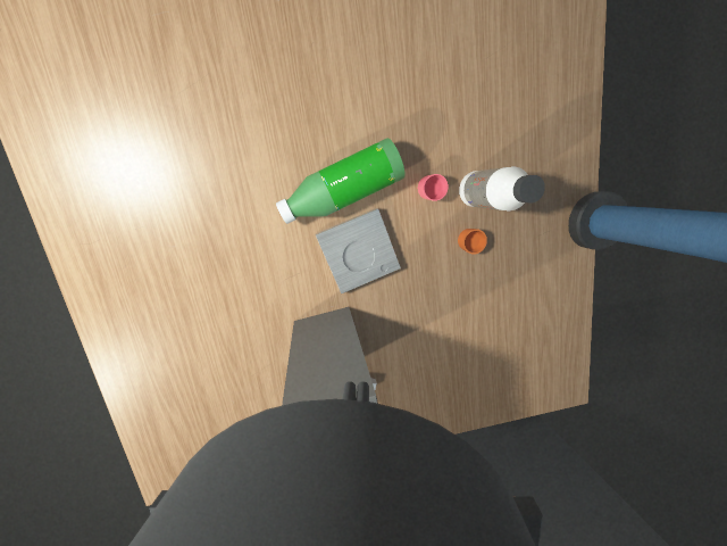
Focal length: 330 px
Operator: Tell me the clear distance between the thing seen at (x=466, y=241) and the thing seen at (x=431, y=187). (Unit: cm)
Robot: ~6.6 cm
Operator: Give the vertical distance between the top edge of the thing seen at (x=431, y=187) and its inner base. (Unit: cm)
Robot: ~2.2 cm
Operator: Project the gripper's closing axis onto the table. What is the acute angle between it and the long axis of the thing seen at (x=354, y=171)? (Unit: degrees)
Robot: ~24°
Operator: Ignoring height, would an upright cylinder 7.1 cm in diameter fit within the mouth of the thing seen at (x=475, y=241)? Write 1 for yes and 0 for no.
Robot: 0
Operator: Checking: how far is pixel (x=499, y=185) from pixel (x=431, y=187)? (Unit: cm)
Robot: ~10.7 cm
